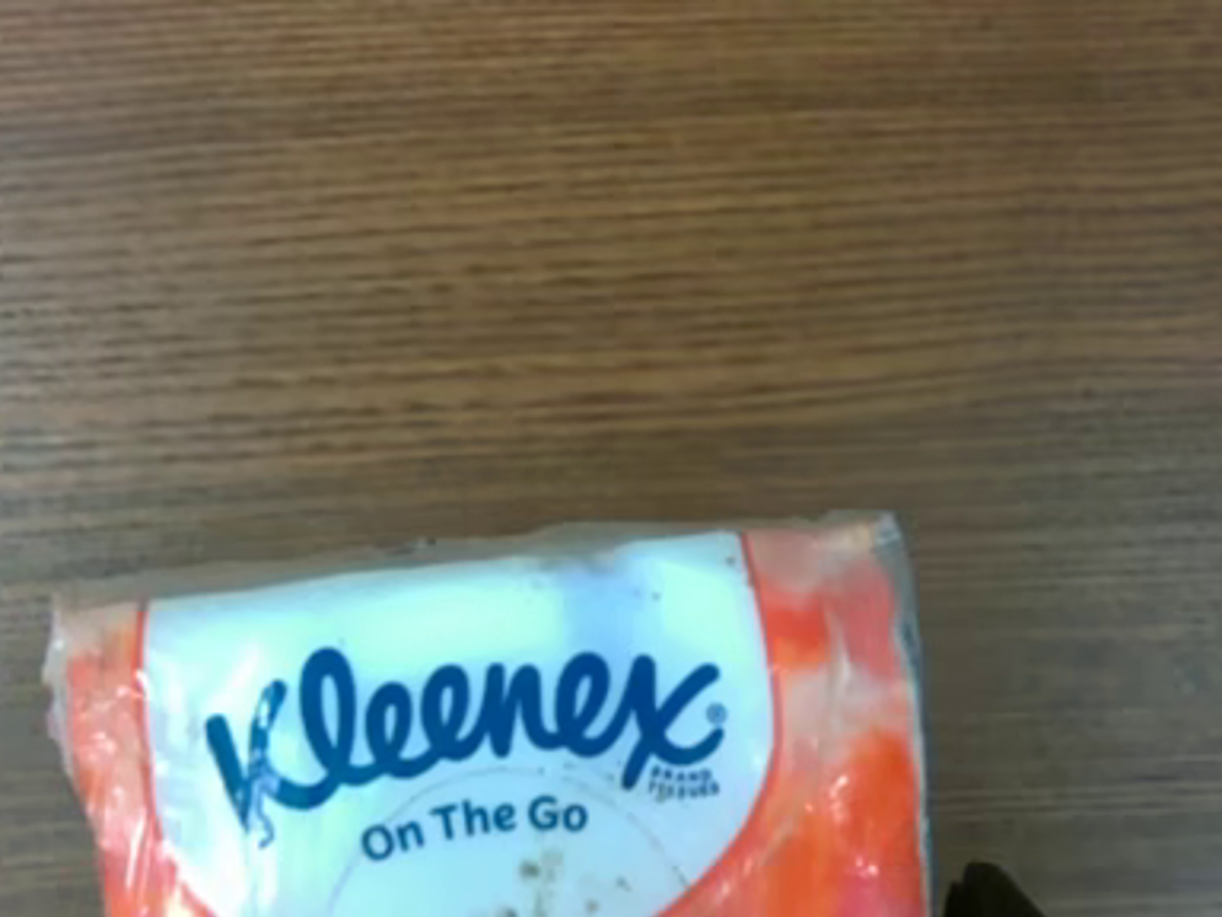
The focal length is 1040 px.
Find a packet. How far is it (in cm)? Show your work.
Pixel: (498, 781)
Edges: (102, 884), (925, 823)
Size in the image = sqrt((925 - 102)^2 + (884 - 823)^2) = 825 px
Physical size: about 5.3 cm
Depth = focal length * physical size / size in the image = 1040 * 5.3 / 825 = 6.7 cm
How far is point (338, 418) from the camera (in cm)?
17.0
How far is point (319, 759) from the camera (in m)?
0.065
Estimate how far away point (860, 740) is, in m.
0.066
